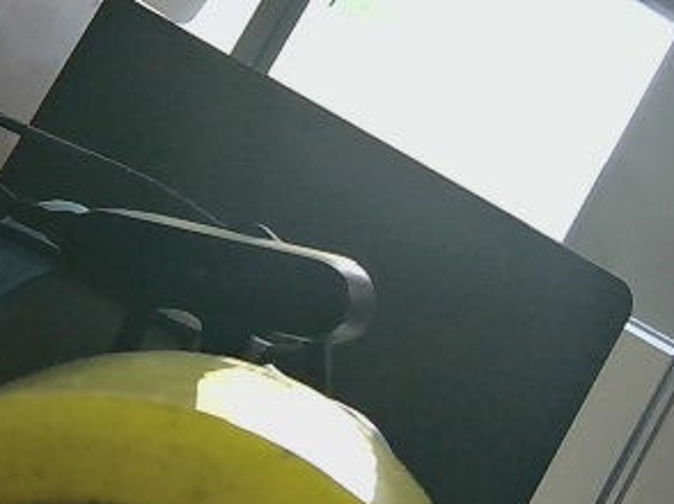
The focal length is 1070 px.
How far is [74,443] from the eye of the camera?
12.4cm

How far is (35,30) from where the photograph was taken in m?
1.205

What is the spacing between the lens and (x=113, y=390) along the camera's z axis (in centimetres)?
12.6

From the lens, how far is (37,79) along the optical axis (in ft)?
4.338

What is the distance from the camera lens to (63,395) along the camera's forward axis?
0.124 metres

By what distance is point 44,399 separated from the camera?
4.91 inches

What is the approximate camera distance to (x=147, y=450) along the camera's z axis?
0.124 metres
